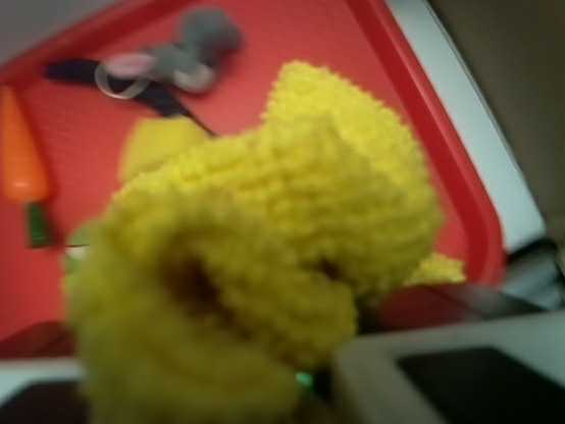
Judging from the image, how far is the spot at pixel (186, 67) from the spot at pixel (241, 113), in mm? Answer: I'd say 52 mm.
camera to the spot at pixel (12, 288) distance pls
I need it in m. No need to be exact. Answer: 0.24 m from the camera.
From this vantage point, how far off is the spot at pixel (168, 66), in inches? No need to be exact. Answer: I'd say 9 in.
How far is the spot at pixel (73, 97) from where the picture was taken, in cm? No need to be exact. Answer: It's about 25 cm away.
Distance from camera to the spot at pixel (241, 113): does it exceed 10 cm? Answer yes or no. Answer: yes
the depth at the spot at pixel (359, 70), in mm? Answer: Close to 264 mm.
